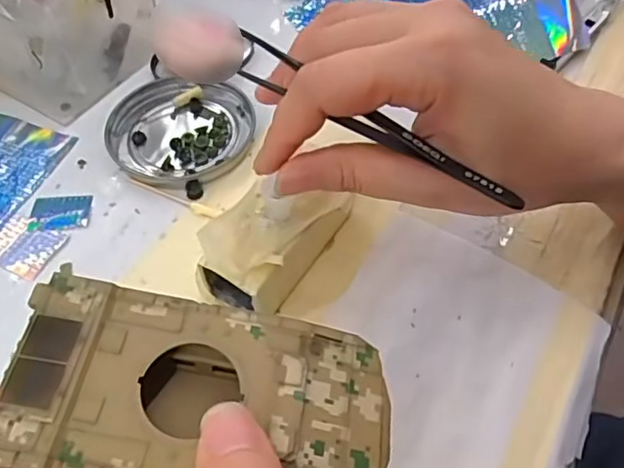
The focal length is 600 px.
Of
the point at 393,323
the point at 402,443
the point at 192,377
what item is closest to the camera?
the point at 192,377

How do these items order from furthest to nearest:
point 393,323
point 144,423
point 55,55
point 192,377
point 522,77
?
point 55,55, point 393,323, point 522,77, point 192,377, point 144,423

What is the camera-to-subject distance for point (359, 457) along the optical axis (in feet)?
0.507

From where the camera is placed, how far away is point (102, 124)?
32.8 centimetres

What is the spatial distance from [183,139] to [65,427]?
20.4cm

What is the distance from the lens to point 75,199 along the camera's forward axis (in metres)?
0.305

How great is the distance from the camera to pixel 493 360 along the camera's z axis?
0.251 meters

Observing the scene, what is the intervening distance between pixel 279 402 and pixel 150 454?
3.3 centimetres

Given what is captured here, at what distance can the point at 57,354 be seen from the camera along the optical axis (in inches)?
5.96

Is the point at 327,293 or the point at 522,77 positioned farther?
the point at 327,293

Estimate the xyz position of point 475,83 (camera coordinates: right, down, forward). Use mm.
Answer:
(53, -49, 190)

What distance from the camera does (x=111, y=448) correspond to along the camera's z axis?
0.143 m

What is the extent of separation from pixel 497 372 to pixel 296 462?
0.128 metres

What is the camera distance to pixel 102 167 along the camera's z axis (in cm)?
31.3

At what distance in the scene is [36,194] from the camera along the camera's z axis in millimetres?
307

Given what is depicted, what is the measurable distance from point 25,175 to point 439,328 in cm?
22.6

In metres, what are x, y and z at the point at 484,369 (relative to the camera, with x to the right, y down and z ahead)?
(0.071, 0.056, 0.249)

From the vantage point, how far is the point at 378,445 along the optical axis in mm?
158

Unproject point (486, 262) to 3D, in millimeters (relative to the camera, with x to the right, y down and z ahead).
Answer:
(81, 13, 276)

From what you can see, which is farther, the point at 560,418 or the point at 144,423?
the point at 560,418

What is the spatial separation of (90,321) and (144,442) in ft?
0.114

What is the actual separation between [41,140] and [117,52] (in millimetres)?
69

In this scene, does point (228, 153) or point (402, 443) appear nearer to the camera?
point (402, 443)
